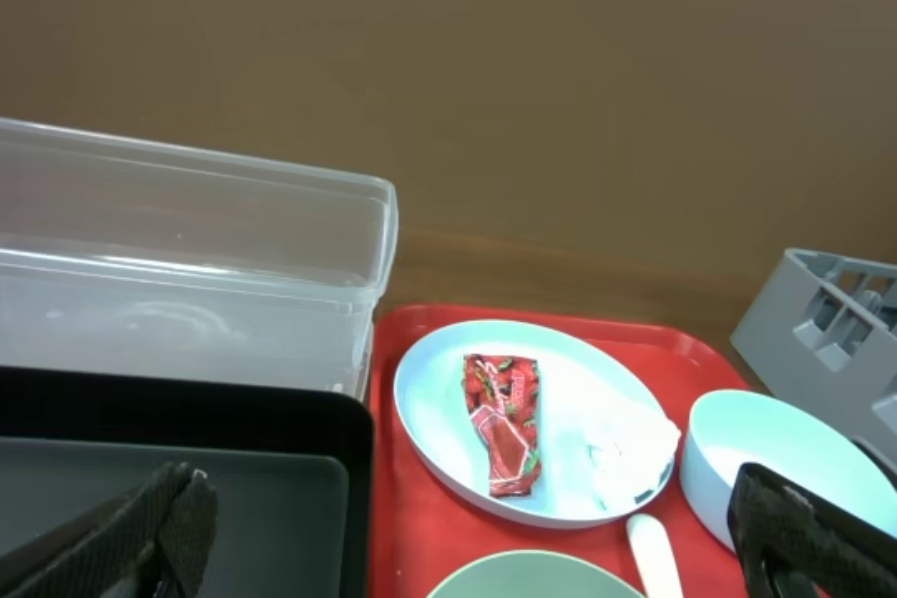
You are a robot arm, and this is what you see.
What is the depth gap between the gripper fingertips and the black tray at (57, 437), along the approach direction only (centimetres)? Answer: 14.8 cm
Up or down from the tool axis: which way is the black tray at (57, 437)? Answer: down
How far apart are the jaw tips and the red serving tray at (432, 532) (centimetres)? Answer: 20.3 cm
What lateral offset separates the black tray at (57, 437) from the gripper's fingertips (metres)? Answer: left 0.217 m
